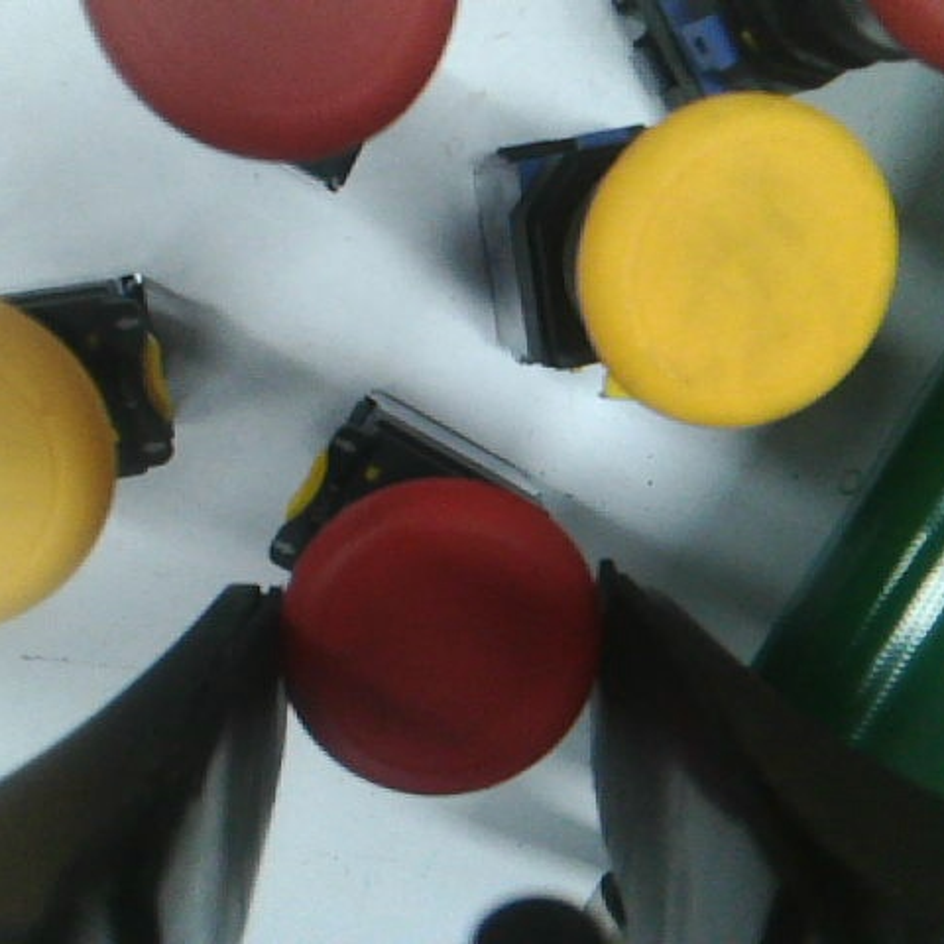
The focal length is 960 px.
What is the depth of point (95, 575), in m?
0.182
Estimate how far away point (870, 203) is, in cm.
11.2
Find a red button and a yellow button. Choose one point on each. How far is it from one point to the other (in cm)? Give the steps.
Red button: pixel (443, 628), depth: about 11.6 cm
Yellow button: pixel (736, 254), depth: about 11.0 cm
Difference in the image plane: about 5.5 cm
Depth difference = 11.6 - 11.0 = 0.6 cm
Distance = sqrt(difference in the image plane^2 + depth difference^2) = sqrt(5.5^2 + 0.6^2) = 5.5 cm
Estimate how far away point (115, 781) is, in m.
0.075
